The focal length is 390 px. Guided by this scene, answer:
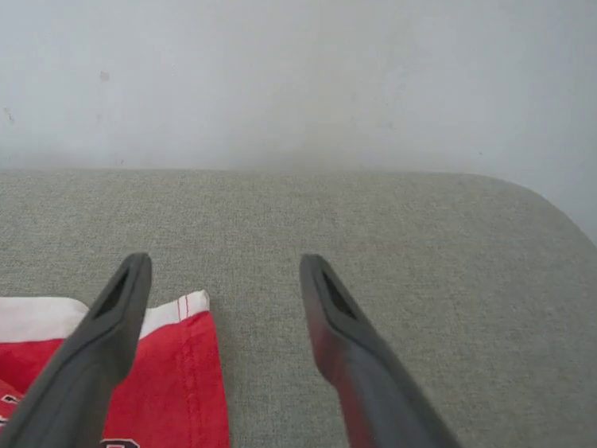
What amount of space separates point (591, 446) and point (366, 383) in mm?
205

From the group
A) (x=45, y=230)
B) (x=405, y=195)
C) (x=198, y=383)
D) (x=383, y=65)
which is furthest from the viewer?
(x=383, y=65)

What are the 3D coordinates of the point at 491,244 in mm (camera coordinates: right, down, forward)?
(139, 15, 315)

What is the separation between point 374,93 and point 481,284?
0.237 metres

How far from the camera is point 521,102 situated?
46.4 centimetres

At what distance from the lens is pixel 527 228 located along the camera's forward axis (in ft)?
1.112

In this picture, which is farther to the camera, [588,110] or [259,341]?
[588,110]

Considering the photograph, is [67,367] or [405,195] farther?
[405,195]

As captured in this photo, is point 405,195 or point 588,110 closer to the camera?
point 405,195

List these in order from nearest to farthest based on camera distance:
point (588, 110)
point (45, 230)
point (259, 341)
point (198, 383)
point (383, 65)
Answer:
point (198, 383), point (259, 341), point (45, 230), point (383, 65), point (588, 110)

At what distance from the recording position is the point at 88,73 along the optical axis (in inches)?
14.62

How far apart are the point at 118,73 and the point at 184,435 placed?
1.151ft

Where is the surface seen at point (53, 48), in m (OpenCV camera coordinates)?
(-0.243, -0.176, 0.350)

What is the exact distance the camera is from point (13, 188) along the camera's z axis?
29.8 cm

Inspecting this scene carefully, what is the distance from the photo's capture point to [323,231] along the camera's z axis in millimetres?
298

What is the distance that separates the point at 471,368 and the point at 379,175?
19.4 centimetres

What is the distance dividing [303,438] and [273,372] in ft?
0.111

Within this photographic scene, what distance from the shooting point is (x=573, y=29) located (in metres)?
0.418

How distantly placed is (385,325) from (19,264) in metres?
0.234

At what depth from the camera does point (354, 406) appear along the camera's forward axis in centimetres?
7.4

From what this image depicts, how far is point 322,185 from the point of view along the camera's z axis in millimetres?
352

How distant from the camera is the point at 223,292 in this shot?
239mm

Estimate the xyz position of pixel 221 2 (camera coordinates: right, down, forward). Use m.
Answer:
(-0.070, -0.205, 0.349)
